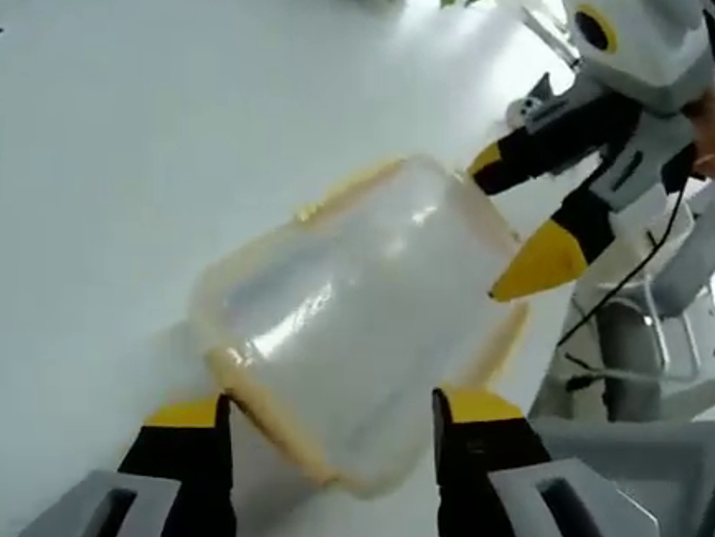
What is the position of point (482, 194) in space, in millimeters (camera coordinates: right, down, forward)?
(81, -46, 212)

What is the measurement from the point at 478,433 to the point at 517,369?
0.213m

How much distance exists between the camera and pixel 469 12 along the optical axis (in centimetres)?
76.9

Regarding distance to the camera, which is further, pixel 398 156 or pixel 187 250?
pixel 398 156

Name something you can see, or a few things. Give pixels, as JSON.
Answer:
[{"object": "glossy white table", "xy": [12, 164]}]

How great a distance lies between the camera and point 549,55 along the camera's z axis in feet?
3.590

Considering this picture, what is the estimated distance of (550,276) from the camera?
144 millimetres

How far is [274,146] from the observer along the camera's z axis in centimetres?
24.3

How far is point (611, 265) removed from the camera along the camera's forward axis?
2.171 metres

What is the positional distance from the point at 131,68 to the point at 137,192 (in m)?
0.131

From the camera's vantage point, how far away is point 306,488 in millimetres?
161

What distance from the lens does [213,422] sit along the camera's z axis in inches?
3.31

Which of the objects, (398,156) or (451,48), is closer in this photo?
(398,156)

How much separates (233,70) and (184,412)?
28.1 centimetres

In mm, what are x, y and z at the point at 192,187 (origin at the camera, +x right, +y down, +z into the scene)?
(-104, -49, 200)

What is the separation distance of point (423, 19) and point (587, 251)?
0.613 meters

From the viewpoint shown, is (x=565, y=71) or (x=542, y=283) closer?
(x=542, y=283)

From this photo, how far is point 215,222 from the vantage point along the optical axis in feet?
0.653
